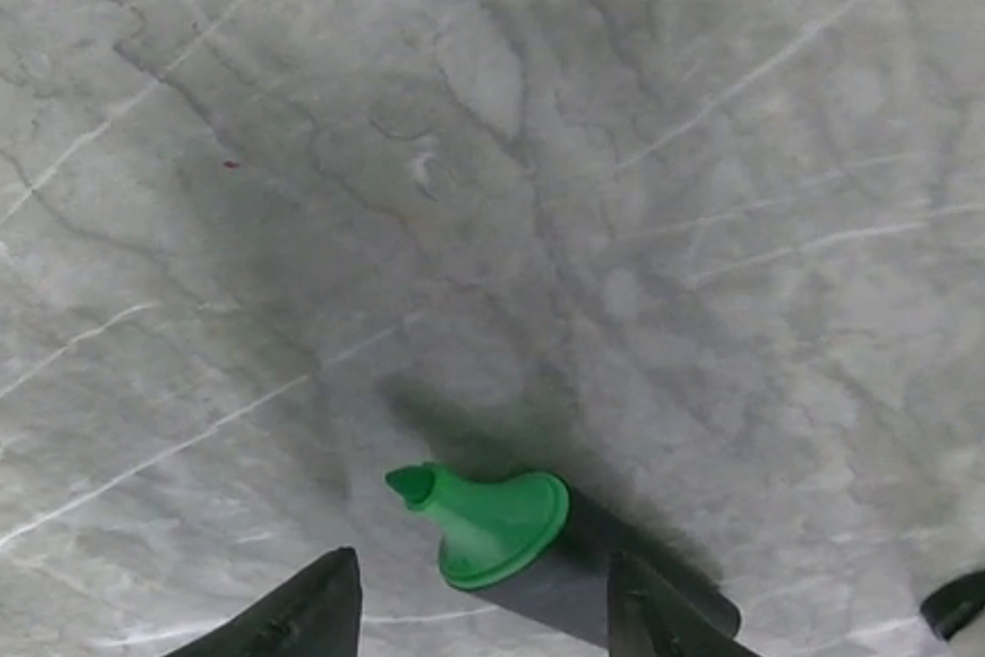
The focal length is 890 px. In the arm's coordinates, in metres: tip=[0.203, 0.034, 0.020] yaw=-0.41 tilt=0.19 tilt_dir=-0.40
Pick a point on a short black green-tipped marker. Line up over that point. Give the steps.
Short black green-tipped marker: pixel (526, 544)
Spot straight below the gripper: (478, 570)
Offset right in the picture ~ 0.008 m
Offset up in the picture ~ 0.008 m
Picture right, in the arm's axes = (cos(yaw), sin(yaw)) = (cos(-0.41), sin(-0.41)) = (0.917, -0.399)
Picture up, in the arm's axes = (-sin(yaw), cos(yaw)) = (0.399, 0.917)
Move = offset right * picture right + offset up * picture up = 0.008 * (0.917, -0.399) + 0.008 * (0.399, 0.917) = (0.011, 0.004) m
Goal = tip + move = (0.203, 0.034) + (0.011, 0.004) = (0.214, 0.038) m
Length of the move = sqrt(0.011**2 + 0.004**2) = 0.012 m
Lined up before moving (within 0.02 m)? 0.012 < 0.02, so yes
